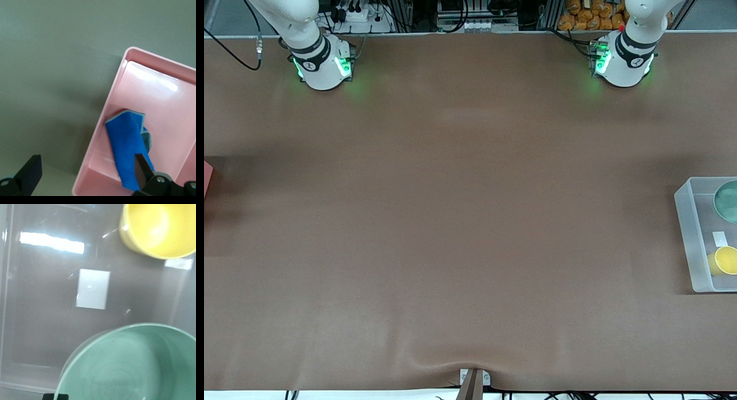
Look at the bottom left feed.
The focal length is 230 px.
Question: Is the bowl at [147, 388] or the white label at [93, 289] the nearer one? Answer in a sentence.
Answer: Weighing the bowl at [147, 388] against the white label at [93, 289] for camera distance, the nearer is the bowl.

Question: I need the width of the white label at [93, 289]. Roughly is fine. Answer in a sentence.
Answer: Side to side, the width of the white label at [93, 289] is about 4 centimetres.

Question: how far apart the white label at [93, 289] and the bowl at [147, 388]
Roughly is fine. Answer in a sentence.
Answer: A string stretched from the white label at [93, 289] to the bowl at [147, 388] would measure 14 centimetres.

